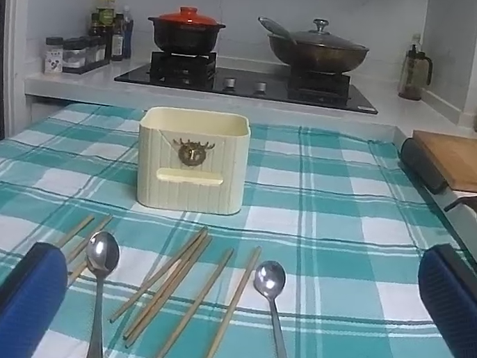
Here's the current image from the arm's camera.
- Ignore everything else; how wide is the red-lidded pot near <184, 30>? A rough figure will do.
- 20 cm
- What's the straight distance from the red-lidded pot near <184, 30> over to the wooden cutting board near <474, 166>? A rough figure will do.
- 90 cm
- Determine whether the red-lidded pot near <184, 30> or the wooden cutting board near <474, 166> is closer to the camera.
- The wooden cutting board
